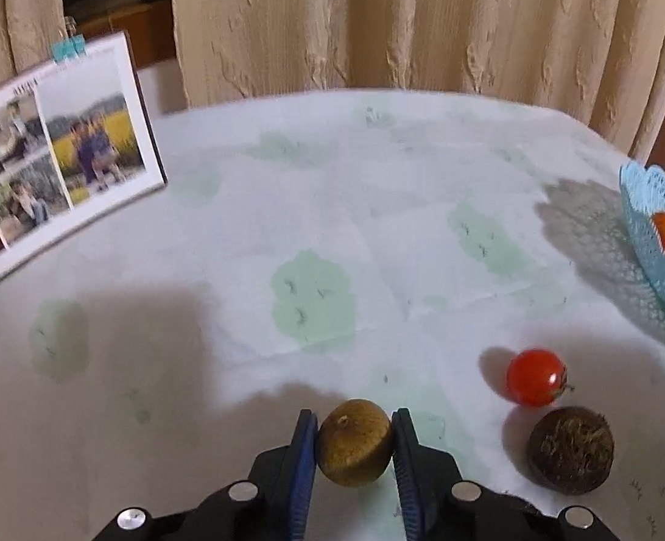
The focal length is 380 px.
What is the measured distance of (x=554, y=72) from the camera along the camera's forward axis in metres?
0.632

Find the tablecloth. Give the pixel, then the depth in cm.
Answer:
(334,215), 24.6 cm

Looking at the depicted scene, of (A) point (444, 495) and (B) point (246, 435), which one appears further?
(B) point (246, 435)

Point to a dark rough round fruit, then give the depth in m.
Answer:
(572, 449), 0.110 m

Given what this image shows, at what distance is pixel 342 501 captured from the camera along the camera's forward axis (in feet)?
0.389

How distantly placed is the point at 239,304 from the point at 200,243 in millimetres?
62

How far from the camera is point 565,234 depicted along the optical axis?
0.799ft

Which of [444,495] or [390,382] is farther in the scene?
[390,382]

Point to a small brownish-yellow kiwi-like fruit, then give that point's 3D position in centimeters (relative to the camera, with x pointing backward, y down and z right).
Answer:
(354,449), at (-9.8, 5.1, 0.6)

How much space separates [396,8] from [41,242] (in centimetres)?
54.8

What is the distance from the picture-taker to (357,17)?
1.800 feet

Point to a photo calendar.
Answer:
[11,191]

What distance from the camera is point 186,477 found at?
4.86 inches

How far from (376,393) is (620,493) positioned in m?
0.127

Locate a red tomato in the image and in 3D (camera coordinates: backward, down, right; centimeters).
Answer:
(535,376), at (-13.7, 4.3, 8.6)

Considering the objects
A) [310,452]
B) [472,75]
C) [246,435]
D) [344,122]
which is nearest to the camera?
[310,452]

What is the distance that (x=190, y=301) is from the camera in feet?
0.630

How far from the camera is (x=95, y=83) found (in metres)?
0.221

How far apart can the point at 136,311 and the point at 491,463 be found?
0.192 metres

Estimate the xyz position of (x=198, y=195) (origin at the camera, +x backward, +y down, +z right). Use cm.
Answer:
(-27.0, -5.9, -10.2)

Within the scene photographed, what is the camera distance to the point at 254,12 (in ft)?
1.545

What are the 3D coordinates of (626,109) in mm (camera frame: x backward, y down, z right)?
(-679, -455, 736)
